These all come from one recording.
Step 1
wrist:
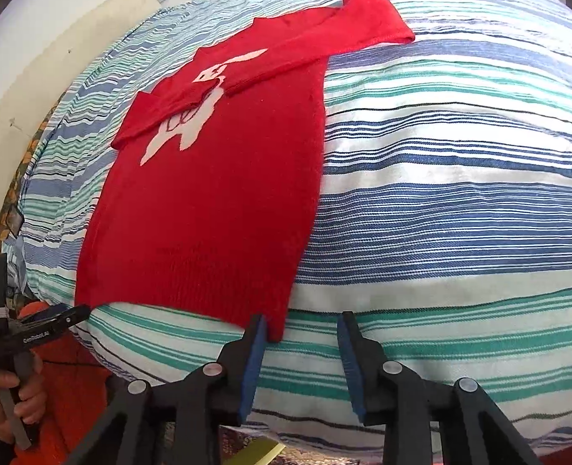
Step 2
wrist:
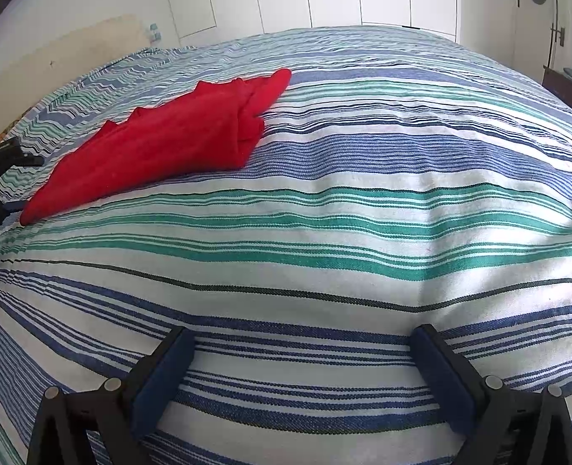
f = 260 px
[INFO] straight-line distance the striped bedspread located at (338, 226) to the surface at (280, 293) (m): 0.040
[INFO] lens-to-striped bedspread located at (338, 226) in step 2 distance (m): 0.111
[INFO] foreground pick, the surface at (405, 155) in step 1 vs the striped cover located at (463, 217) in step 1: striped cover located at (463, 217) in step 1
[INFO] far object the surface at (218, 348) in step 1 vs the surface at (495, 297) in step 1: surface at (218, 348) in step 1
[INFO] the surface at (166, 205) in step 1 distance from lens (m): 0.210
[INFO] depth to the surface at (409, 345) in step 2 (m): 0.079
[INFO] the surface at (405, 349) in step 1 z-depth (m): 0.087
